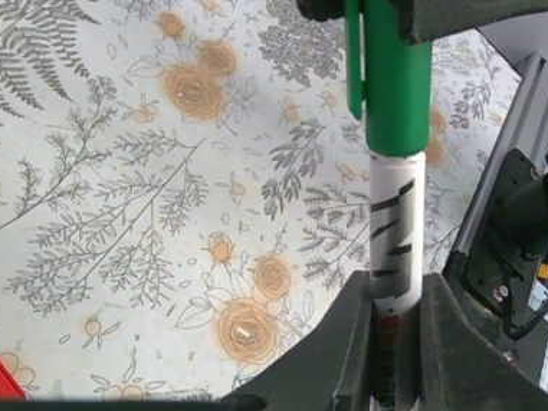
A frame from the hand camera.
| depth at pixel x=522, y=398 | 0.071 m |
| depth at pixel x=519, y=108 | 0.673 m |
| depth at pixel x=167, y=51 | 0.457 m |
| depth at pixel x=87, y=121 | 0.403 m |
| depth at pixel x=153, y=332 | 0.364 m |
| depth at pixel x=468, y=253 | 0.517 m |
